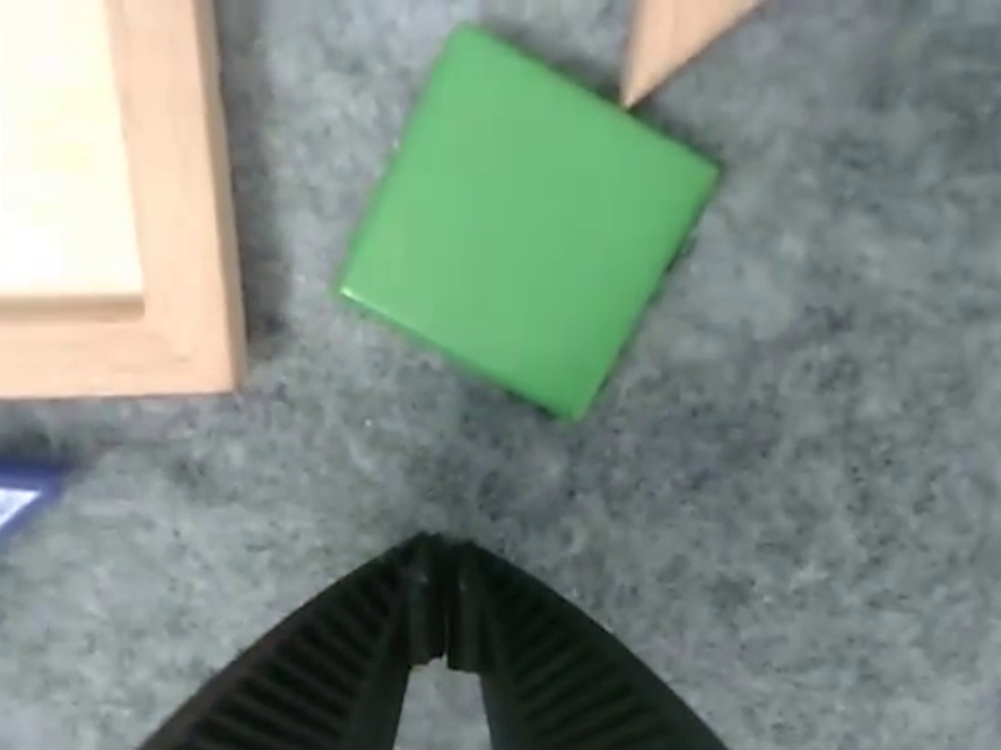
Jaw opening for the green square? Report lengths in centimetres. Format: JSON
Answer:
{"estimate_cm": 3.4}
